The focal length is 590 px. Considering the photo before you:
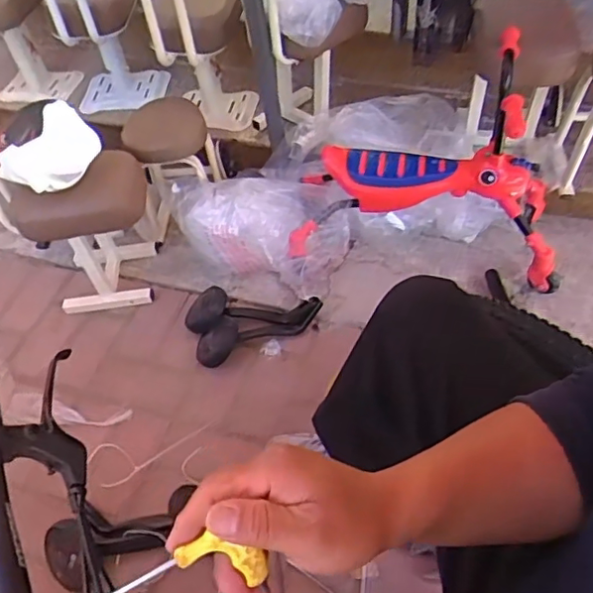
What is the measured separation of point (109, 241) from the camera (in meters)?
1.393

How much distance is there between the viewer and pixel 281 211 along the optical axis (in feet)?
4.083

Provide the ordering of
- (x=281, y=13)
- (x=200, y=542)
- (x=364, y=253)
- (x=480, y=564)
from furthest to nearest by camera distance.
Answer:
(x=364, y=253), (x=281, y=13), (x=480, y=564), (x=200, y=542)

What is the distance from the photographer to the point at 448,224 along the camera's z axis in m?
1.308

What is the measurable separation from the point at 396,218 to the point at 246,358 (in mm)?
455

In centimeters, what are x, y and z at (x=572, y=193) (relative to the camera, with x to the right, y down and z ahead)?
(60.4, -22.4, 129.0)

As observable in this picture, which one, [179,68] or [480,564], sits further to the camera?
[179,68]

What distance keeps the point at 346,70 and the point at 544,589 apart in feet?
4.516

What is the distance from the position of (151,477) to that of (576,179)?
108.2cm

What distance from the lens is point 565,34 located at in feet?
3.644

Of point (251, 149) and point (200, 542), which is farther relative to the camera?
point (251, 149)

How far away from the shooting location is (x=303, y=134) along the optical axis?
1.416m

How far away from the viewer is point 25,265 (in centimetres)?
146.0

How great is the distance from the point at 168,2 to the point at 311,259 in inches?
23.72

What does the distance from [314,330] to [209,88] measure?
74.9 cm

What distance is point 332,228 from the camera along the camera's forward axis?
1.225m

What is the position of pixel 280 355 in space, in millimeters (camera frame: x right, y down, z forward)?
(-34, 122, 1216)

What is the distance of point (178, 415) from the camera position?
1.143 meters

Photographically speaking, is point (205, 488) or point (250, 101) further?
point (250, 101)

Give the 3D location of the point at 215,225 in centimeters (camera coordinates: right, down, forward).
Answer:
(-16.9, -14.8, 123.5)

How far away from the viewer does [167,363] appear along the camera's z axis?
4.006ft

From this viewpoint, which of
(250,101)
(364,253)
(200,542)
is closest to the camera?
(200,542)

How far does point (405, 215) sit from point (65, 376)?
79.6 centimetres
